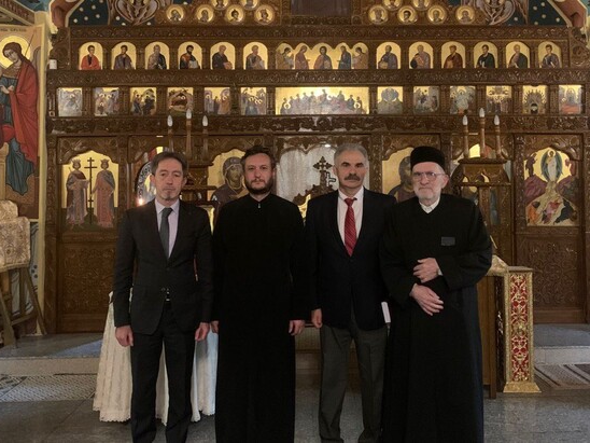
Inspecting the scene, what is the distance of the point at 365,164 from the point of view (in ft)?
11.6

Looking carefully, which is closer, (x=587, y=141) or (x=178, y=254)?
(x=178, y=254)

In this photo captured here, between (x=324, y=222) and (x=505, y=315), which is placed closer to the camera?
(x=324, y=222)

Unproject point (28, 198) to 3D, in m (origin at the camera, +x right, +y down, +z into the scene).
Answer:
(-3.97, -0.34, 7.80)

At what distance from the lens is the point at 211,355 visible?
4.52 meters

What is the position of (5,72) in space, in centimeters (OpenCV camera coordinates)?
(-427, -220, 774)

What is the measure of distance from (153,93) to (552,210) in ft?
21.3

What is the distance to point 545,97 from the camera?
7.77 m

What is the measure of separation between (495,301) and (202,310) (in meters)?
3.20

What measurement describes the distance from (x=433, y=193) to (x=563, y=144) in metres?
5.69

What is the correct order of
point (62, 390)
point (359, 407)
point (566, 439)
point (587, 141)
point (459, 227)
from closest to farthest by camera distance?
point (459, 227), point (566, 439), point (359, 407), point (62, 390), point (587, 141)

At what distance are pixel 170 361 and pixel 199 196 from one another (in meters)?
3.40

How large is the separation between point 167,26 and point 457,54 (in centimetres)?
453

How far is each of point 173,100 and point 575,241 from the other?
662 cm

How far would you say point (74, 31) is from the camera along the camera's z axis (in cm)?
793

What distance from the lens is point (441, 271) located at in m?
3.07

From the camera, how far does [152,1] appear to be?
26.4ft

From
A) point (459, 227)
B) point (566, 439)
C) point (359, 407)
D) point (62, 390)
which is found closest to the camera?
point (459, 227)

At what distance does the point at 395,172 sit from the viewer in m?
7.86

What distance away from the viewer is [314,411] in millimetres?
4700

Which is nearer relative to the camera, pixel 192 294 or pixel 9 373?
pixel 192 294

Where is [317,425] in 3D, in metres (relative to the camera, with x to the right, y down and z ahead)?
(0.19, 1.75, 4.34)

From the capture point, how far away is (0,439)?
4266mm
